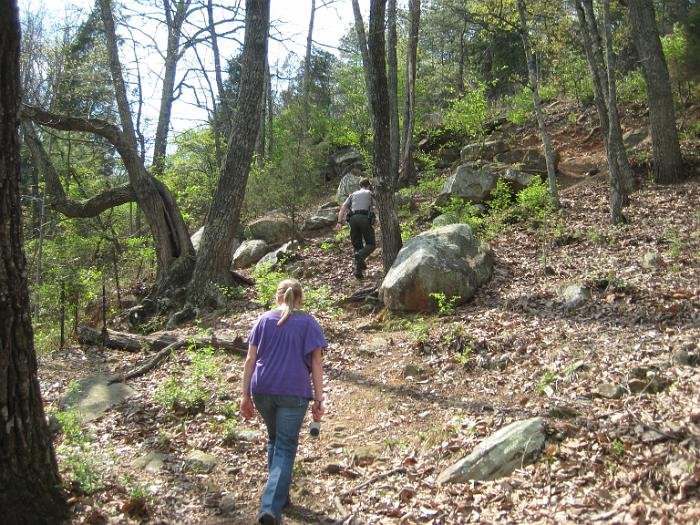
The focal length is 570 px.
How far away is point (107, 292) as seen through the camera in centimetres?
1319

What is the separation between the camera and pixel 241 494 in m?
4.80

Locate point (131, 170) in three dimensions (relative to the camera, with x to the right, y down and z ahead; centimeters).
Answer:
(-453, -191, 1177)

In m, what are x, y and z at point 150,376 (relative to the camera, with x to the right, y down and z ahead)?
(-2.74, 1.57, 7.80)

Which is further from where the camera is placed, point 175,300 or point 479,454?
point 175,300

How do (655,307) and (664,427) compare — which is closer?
(664,427)

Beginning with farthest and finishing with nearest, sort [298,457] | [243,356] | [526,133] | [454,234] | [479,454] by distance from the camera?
[526,133] > [454,234] > [243,356] > [298,457] > [479,454]

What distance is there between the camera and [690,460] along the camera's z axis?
3846 mm

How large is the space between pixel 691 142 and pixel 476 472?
42.0 feet

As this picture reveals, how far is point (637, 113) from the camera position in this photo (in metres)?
17.0

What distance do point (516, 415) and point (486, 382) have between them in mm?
1081

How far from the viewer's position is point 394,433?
227 inches

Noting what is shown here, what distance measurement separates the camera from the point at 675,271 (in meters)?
8.03

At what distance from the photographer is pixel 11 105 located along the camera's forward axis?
3.54m

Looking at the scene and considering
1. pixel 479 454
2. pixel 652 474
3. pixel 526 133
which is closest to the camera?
pixel 652 474

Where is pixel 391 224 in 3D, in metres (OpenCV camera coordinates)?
(0.75, -0.69, 10.27)

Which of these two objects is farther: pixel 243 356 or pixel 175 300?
pixel 175 300

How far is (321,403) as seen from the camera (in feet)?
14.2

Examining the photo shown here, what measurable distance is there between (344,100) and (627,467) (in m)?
27.3

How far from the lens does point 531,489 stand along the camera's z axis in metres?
4.18

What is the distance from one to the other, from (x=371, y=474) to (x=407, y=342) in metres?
3.30

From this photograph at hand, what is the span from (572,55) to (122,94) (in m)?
15.9

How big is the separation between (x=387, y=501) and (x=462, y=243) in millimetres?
5952
